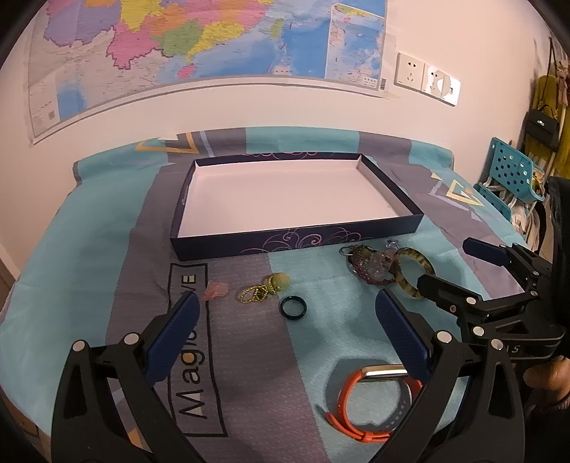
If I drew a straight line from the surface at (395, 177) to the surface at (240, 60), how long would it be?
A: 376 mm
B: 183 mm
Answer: A
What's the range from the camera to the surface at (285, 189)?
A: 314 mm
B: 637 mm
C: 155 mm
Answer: A
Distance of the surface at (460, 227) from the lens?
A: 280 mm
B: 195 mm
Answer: A
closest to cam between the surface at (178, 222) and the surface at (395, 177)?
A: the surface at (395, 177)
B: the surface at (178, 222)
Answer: B
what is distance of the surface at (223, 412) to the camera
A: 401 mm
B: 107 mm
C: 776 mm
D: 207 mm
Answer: B
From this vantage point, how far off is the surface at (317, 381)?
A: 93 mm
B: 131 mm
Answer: B
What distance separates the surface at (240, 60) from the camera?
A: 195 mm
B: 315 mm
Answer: B
